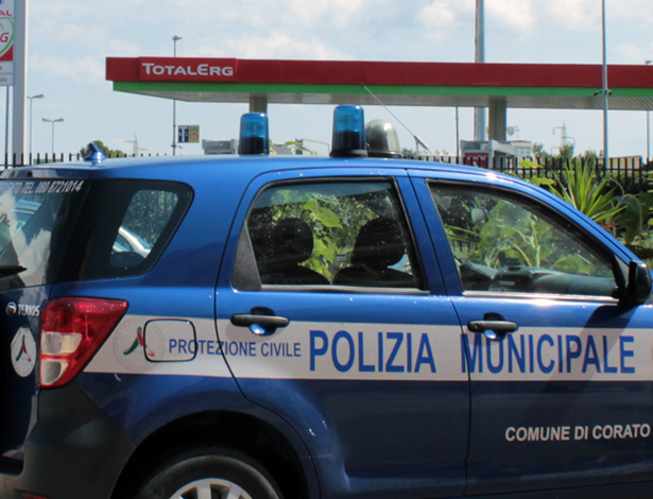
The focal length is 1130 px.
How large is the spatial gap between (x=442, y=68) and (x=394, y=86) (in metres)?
2.09

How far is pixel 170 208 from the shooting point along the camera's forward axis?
442cm

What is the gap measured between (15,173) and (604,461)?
2.84 m

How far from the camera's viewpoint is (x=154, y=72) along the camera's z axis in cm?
4506

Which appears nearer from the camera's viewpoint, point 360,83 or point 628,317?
point 628,317

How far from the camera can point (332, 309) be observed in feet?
14.8

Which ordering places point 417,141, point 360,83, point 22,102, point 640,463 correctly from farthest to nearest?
1. point 360,83
2. point 22,102
3. point 417,141
4. point 640,463

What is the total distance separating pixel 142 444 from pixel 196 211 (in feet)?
2.99

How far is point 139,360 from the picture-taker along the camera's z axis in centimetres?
415

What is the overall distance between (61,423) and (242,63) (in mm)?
42131

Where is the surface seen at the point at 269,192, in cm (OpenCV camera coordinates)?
(-23, -23, 461)

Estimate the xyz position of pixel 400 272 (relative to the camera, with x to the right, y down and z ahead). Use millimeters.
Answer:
(311, 96, 4747)

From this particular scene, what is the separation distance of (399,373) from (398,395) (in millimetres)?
91

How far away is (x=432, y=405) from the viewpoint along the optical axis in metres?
4.60

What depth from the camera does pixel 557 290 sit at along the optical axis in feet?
16.5

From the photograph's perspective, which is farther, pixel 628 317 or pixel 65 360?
pixel 628 317

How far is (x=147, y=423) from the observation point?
13.6 feet

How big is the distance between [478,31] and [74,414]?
5023 centimetres

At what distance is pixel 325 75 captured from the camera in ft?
148

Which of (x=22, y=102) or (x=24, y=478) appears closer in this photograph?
(x=24, y=478)

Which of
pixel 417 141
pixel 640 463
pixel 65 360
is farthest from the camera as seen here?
pixel 417 141

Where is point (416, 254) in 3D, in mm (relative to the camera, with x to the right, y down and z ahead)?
(380, 20, 4768)

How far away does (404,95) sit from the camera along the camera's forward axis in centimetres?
4566
